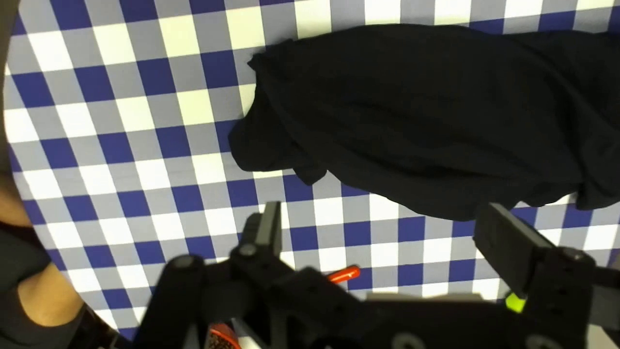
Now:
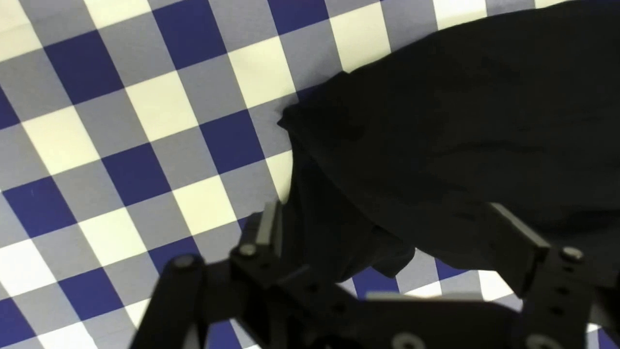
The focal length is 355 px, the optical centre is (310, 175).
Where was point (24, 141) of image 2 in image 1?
[92, 39]
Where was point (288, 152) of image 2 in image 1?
[253, 84]
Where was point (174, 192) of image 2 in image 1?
[177, 93]
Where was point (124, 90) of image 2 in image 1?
[157, 20]
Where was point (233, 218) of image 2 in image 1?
[212, 120]
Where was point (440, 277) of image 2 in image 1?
[342, 194]
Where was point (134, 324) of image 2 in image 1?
[139, 174]
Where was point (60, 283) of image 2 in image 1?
[98, 136]
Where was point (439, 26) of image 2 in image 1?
[366, 22]
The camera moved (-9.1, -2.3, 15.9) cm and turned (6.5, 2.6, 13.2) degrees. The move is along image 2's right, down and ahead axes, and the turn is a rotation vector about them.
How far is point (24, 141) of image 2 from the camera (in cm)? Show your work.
In image 1: (92, 39)
Lens distortion: small
Without the rotation = (92, 39) rotated by (-6.5, -2.6, -13.2) degrees = (55, 134)
Shift in x = 55 - 24 = 31 px
Pixels from centre = 55 - 310 = -255 px
Depth = (focal length · move right - pixels from centre · move ahead) / shift = (355 · (-9.1) - (-255) · 15.9) / 31 = (-3230.5 - (-4054.5)) / 31 = 824 / 31 = 26.6 cm
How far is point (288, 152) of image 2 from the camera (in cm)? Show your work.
In image 1: (253, 84)
Lens distortion: small
Without the rotation = (253, 84) rotated by (-6.5, -2.6, -13.2) degrees = (223, 142)
Shift in x = 223 - 288 = -65 px
Pixels from centre = 223 - 310 = -87 px
Depth = (focal length · move right - pixels from centre · move ahead) / shift = (355 · (-9.1) - (-87) · 15.9) / (-65) = (-3230.5 - (-1383.3)) / (-65) = -1847.2 / (-65) = 28.4 cm
